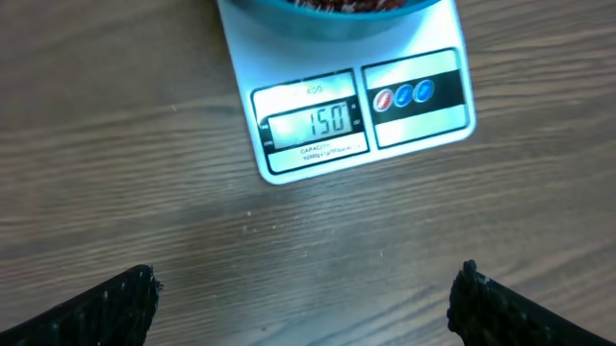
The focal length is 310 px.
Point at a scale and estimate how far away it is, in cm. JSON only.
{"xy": [353, 102], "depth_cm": 20.5}
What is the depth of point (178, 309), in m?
0.210
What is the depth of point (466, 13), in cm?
23.2
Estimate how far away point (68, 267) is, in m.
0.204
